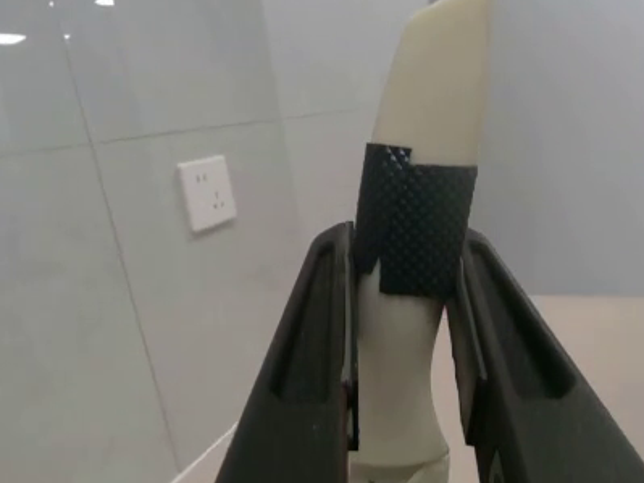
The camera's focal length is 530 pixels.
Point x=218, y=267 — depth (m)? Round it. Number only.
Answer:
0.68
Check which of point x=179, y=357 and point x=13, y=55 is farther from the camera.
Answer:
point x=179, y=357
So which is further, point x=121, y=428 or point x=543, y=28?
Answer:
point x=543, y=28
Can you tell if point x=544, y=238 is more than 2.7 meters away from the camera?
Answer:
No
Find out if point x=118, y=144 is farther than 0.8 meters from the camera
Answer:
No
